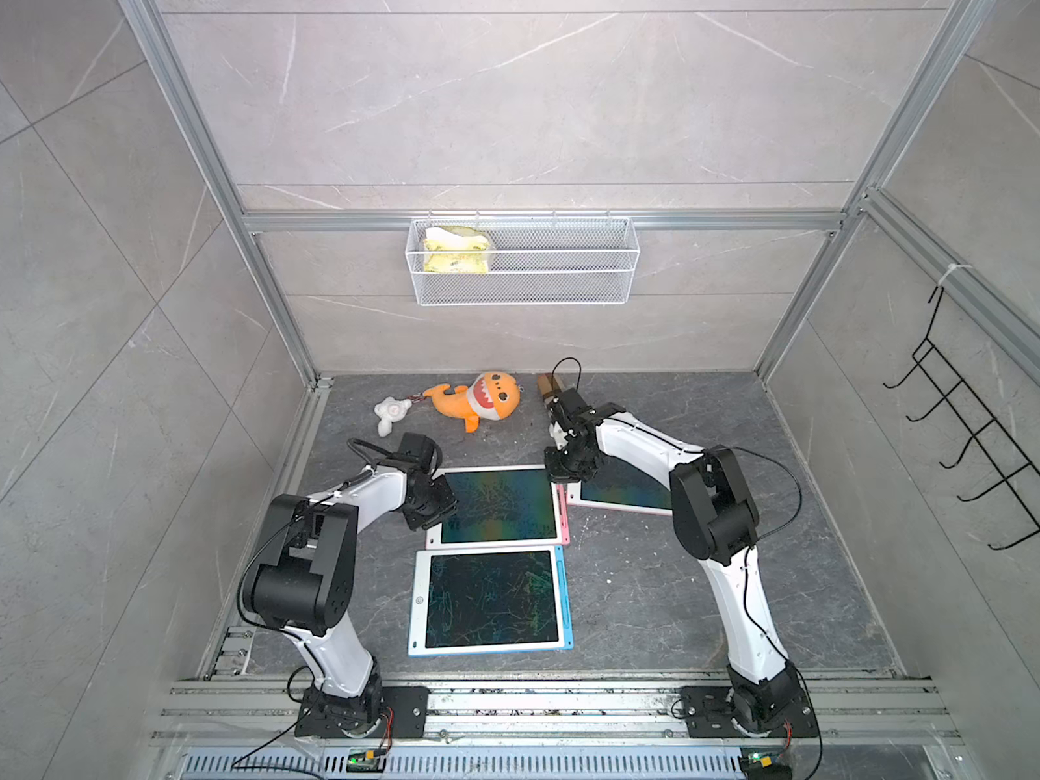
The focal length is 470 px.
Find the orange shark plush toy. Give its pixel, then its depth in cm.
(491, 395), 107.0 cm
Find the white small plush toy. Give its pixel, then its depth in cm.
(389, 411), 110.0 cm
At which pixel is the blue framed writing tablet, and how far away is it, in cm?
(470, 600), 86.0 cm
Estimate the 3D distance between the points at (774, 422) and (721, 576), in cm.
67.0
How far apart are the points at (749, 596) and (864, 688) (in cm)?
38.4
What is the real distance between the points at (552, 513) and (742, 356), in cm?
68.1
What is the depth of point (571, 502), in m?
0.99
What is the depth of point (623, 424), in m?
0.74
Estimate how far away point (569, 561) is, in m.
0.91
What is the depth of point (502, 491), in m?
1.01
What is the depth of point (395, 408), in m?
1.10
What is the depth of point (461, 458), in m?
1.07
